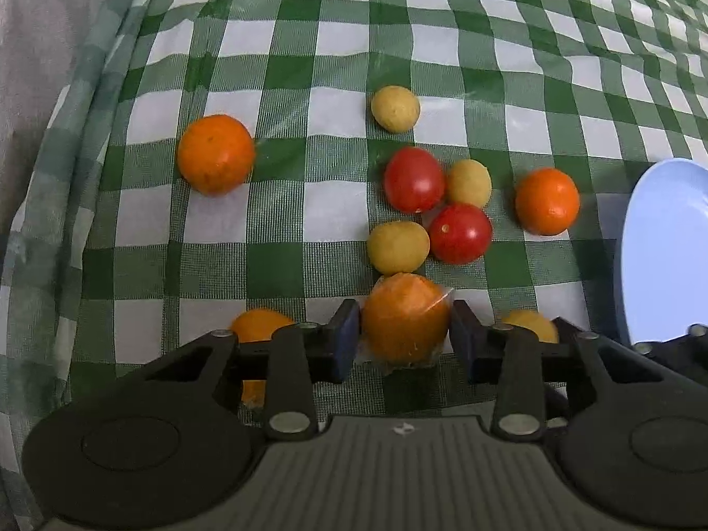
Operator: In this wrist-camera shot, is the blue plate seen at (693, 258) to the right or the left of the tan fruit seen at (395, 107)?
(A) left
(B) right
Robot: B
Operator: If the blue plate seen at (693, 258) were picked up and set down at the plastic-wrapped orange fruit seen at (407, 310), which way would it have moved across the image: left or right?
(A) left
(B) right
Robot: A
Operator: To get to the yellow fruit seen at (398, 246) in this view, which way must the blue plate seen at (693, 258) slide, left or right?
(A) right
(B) left
Robot: B
Operator: Is the width of the tan fruit seen at (395, 107) smaller than 0.01 meters?
(A) No
(B) Yes
Robot: A
Operator: The plastic-wrapped orange fruit seen at (407, 310) stays put while the blue plate seen at (693, 258) is moved to it. Is that move closer to the camera or farther from the camera?
(A) farther
(B) closer
Robot: B
Operator: From where the camera sits, is the tan fruit seen at (395, 107) closer or farther than the plastic-wrapped orange fruit seen at (407, 310)?
(A) closer
(B) farther
Robot: B
Operator: Picture-wise, does getting the blue plate seen at (693, 258) to the tan fruit seen at (395, 107) require moving it down or up?
(A) down
(B) up
Robot: B
